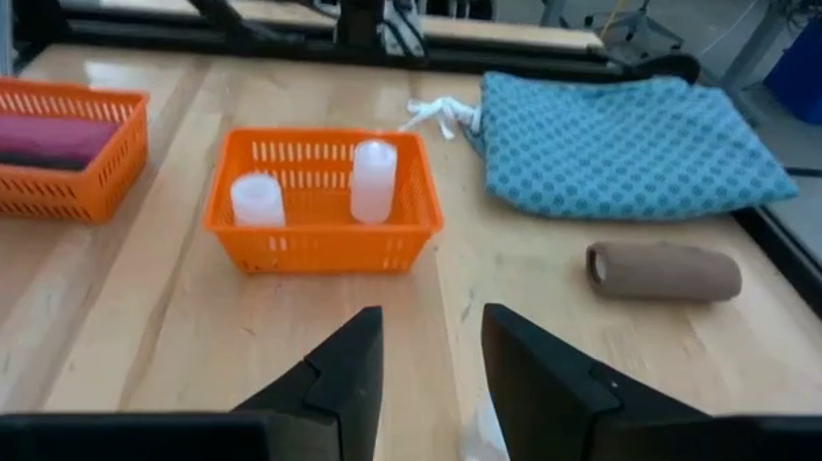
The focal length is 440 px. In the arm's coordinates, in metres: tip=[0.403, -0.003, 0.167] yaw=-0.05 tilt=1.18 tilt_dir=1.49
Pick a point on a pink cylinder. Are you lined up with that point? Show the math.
Pink cylinder: pixel (38, 136)
Where the gripper would land, going straight down: below the image
Gap right in the image ~ -0.274 m
Gap up in the image ~ 0.236 m
Image right, in the arm's axes = (cos(yaw), sin(yaw)) = (cos(-0.05), sin(-0.05)) = (0.999, -0.050)
Image up, in the arm's axes = (-sin(yaw), cos(yaw)) = (0.050, 0.999)
Move = gap right * image right + gap up * image up = -0.274 * (0.999, -0.050) + 0.236 * (0.050, 0.999) = (-0.262, 0.249) m
Goal = tip + move = (0.403, -0.003) + (-0.262, 0.249) = (0.141, 0.246) m
Length of the move = sqrt((-0.262)**2 + 0.249**2) = 0.361 m
Lined up (within 0.02 m)? 0.361 >= 0.02, so no
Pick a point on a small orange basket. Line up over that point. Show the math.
Small orange basket: pixel (321, 201)
Where the gripper would land, going straight down: below the image
Gap right in the image ~ -0.056 m
Gap up in the image ~ 0.226 m
Image right, in the arm's axes = (cos(yaw), sin(yaw)) = (cos(-0.05), sin(-0.05)) = (0.999, -0.050)
Image up, in the arm's axes = (-sin(yaw), cos(yaw)) = (0.050, 0.999)
Move = gap right * image right + gap up * image up = -0.056 * (0.999, -0.050) + 0.226 * (0.050, 0.999) = (-0.045, 0.229) m
Goal = tip + move = (0.403, -0.003) + (-0.045, 0.229) = (0.358, 0.226) m
Length of the move = sqrt((-0.045)**2 + 0.229**2) = 0.233 m
Lined up before moving (within 0.02 m)? 0.233 >= 0.02, so no
